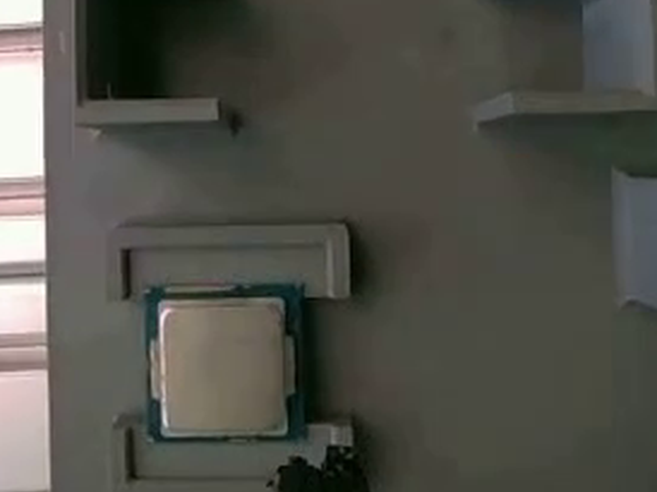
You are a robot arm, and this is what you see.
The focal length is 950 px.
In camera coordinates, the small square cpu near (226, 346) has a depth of 223 millimetres.
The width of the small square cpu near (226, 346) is 35 millimetres.
